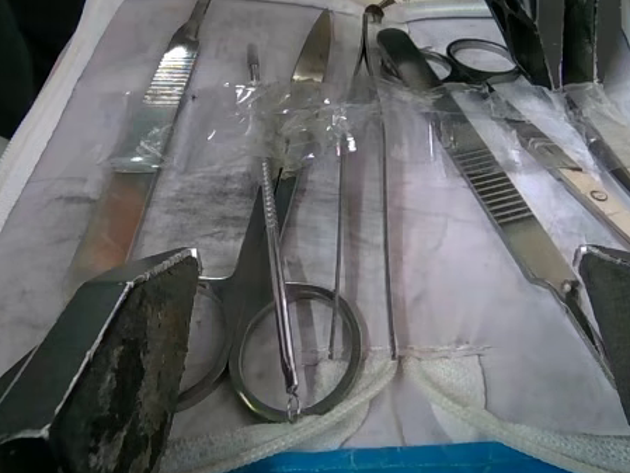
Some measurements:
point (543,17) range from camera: 132 millimeters.
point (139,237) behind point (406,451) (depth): 30 millimeters.
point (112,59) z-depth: 161 millimeters.
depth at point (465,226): 112 millimeters.
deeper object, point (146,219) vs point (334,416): Point (146,219).
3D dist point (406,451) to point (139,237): 66 millimeters.
